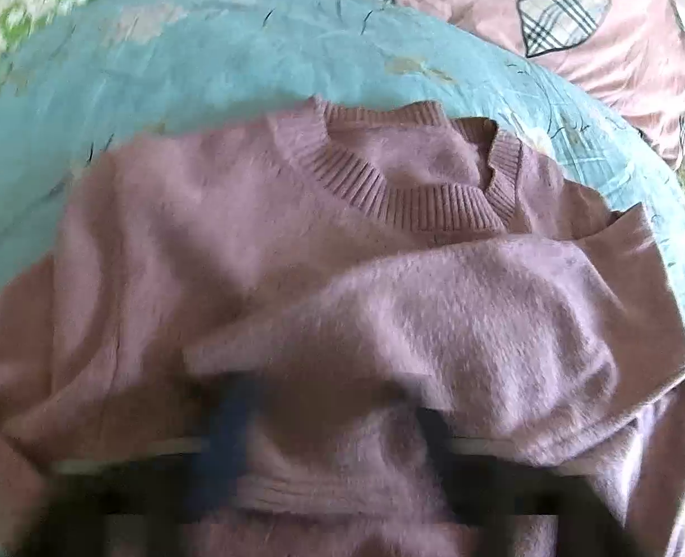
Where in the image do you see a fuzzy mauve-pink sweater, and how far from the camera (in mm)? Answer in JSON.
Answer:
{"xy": [235, 250], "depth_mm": 133}

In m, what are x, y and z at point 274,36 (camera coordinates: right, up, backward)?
(-0.053, 0.196, -0.225)

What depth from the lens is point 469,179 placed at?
0.215m

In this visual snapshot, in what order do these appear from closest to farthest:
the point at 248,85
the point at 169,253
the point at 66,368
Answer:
1. the point at 66,368
2. the point at 169,253
3. the point at 248,85

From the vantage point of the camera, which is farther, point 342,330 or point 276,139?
point 276,139

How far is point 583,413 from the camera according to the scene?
0.165 m

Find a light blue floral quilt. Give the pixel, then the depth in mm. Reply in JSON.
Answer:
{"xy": [167, 43], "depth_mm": 198}

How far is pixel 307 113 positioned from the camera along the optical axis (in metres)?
0.191

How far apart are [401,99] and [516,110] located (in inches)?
6.21

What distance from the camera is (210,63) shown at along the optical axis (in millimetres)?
201

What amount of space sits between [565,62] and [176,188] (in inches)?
22.66

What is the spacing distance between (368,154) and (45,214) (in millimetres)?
193

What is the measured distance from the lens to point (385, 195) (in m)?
0.193

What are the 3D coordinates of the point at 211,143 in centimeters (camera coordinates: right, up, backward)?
(-7.1, 7.5, -16.9)

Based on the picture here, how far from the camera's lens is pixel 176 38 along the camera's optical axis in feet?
0.660

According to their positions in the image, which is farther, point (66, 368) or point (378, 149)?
point (378, 149)

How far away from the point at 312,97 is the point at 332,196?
0.075m

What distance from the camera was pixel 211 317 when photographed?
0.405 feet

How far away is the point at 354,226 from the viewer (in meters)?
0.180
